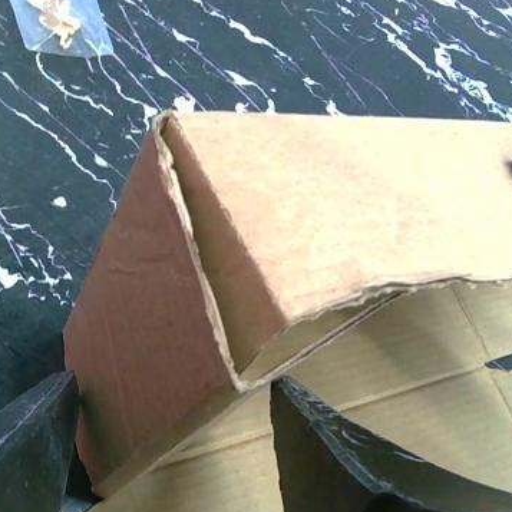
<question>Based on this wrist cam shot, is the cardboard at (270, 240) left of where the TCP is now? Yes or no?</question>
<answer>no</answer>
